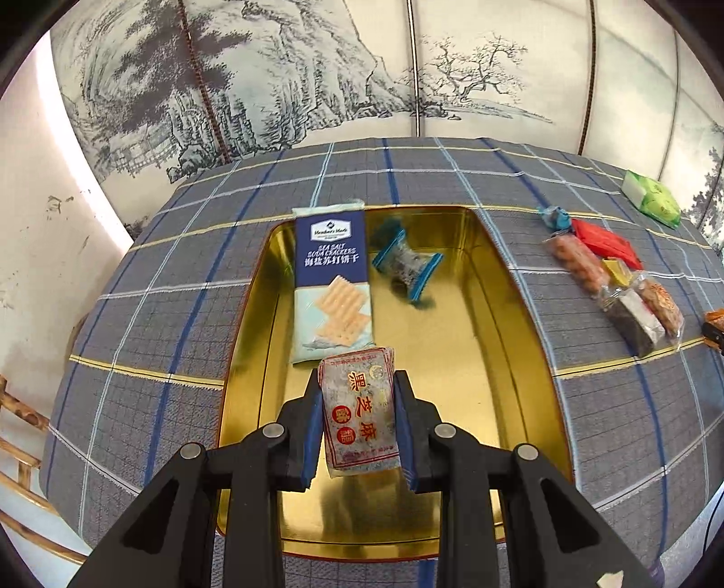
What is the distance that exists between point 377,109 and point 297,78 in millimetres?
206

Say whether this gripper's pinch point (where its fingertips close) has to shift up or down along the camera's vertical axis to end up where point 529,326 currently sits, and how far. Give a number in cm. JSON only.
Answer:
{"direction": "up", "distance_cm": 2.4}

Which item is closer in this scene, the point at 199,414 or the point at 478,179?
the point at 199,414

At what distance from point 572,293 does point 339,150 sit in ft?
1.471

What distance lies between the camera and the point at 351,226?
0.667 feet

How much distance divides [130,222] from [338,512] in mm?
1033

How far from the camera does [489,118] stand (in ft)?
1.719

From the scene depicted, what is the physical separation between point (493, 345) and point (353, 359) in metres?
0.129

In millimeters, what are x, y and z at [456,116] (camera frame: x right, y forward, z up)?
(236, 538, 470)

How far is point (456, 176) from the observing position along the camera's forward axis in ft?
1.180

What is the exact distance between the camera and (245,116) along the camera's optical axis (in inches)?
20.29

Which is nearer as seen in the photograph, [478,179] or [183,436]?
[183,436]

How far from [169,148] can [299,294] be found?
714mm

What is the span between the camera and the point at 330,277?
196 millimetres

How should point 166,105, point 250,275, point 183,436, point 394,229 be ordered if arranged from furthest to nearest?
point 166,105 → point 250,275 → point 394,229 → point 183,436

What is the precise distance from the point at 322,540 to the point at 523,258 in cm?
29.2

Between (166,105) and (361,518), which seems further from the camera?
(166,105)

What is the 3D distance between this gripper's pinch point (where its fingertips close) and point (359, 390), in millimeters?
23

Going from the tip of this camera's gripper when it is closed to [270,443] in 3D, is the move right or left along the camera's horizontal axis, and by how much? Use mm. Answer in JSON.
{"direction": "left", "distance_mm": 25}

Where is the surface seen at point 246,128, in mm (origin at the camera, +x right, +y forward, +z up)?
(-281, 543, 442)

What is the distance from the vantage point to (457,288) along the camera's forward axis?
0.762ft

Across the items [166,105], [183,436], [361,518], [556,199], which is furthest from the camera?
[166,105]

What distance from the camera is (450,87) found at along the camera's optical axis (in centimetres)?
48.1

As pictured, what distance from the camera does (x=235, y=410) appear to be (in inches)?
5.60

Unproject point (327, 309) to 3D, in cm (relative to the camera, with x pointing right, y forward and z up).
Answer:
(-2.3, 19.2, -0.1)

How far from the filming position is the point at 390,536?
121mm

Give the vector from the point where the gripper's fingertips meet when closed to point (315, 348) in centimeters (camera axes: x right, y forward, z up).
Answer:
(-3.0, 5.6, 0.7)
